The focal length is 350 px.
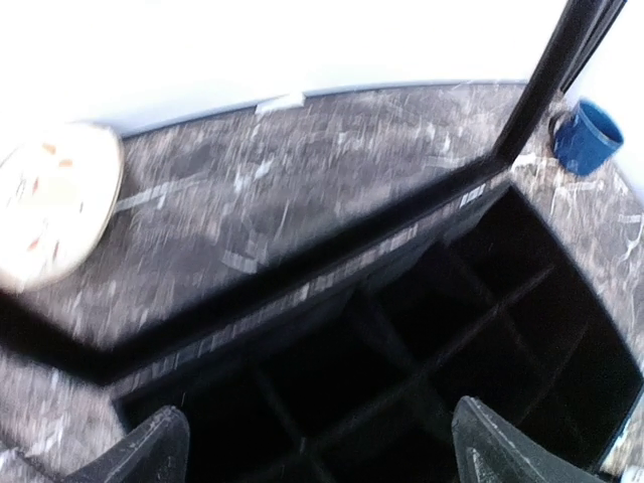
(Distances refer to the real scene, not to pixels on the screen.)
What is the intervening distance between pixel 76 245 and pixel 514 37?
65.3 centimetres

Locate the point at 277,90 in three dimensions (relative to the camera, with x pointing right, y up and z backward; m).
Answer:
(-0.044, 0.187, -0.394)

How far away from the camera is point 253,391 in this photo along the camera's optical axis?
0.219m

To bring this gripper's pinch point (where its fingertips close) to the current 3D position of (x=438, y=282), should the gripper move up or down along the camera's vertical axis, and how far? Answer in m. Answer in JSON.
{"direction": "up", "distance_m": 0.024}

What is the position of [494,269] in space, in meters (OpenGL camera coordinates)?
(0.165, -0.024, -0.285)

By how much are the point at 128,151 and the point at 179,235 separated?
133 mm

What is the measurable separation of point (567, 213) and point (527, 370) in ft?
0.846

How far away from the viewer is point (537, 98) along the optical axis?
249 mm

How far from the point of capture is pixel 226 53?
32.5cm

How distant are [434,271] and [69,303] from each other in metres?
0.314

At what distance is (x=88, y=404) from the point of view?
220 millimetres

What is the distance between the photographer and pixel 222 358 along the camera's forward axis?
0.607 feet

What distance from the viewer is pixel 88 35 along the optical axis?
240 mm

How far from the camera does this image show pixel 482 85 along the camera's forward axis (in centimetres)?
46.3

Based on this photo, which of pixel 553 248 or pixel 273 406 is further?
pixel 553 248

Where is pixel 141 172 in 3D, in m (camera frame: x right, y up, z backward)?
(-0.179, 0.073, -0.325)

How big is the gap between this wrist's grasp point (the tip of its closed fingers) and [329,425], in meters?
0.127

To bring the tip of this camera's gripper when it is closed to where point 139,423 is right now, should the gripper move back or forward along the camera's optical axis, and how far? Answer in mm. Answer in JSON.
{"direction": "forward", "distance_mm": 70}

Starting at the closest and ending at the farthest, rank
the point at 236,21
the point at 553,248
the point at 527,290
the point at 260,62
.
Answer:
the point at 553,248 → the point at 527,290 → the point at 236,21 → the point at 260,62

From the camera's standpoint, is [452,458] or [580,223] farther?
[580,223]

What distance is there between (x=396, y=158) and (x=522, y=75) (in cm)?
39.9

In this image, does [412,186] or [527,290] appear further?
[412,186]

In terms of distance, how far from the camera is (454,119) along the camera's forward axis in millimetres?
410

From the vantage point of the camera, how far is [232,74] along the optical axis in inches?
13.86

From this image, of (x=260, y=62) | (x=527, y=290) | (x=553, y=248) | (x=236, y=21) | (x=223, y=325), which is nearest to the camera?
(x=223, y=325)

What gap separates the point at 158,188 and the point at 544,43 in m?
0.652

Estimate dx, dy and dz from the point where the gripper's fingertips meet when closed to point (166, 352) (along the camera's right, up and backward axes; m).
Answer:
(-0.084, -0.007, -0.082)
